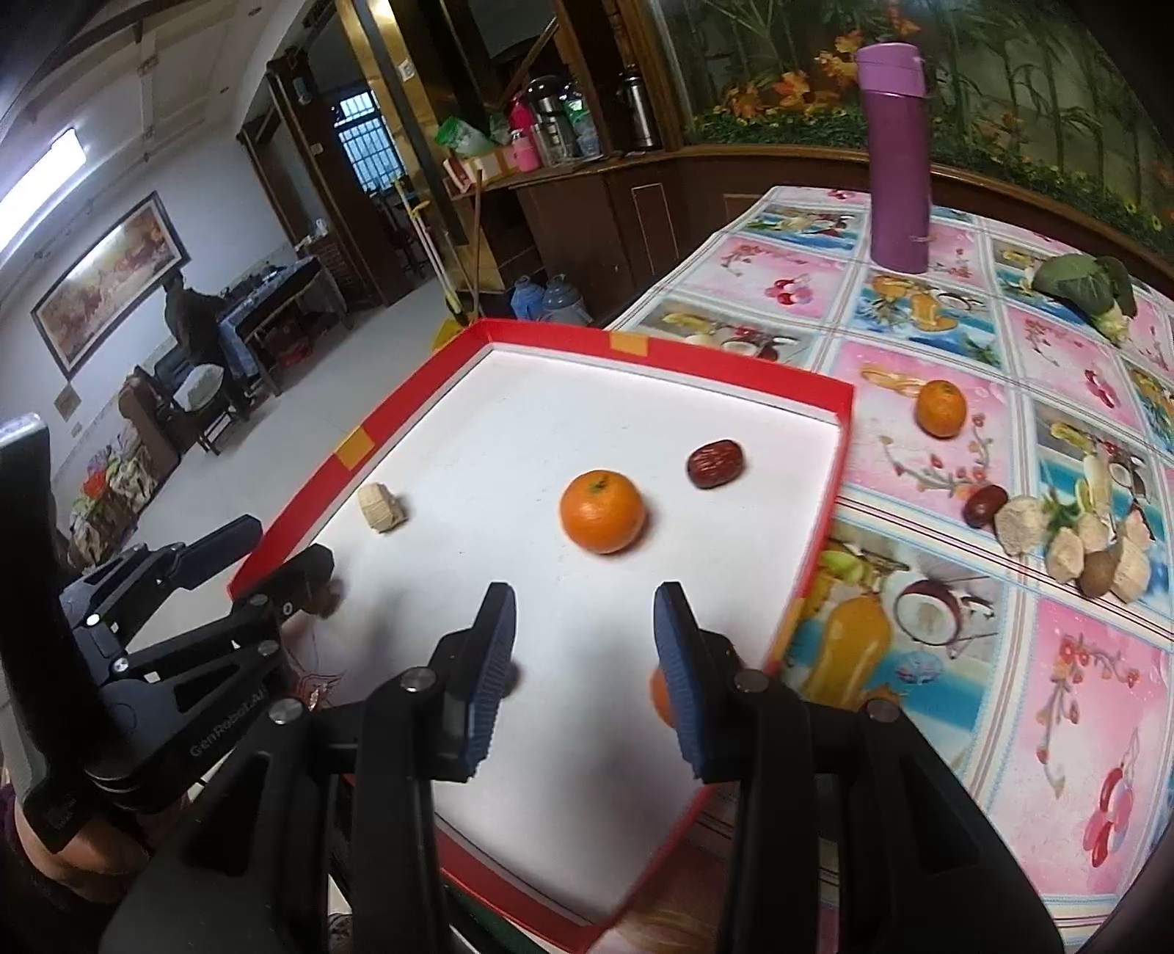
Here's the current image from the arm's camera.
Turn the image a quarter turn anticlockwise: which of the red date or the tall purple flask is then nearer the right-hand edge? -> The red date.
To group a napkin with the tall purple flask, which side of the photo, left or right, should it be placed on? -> Right.
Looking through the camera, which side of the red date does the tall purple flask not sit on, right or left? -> Left.
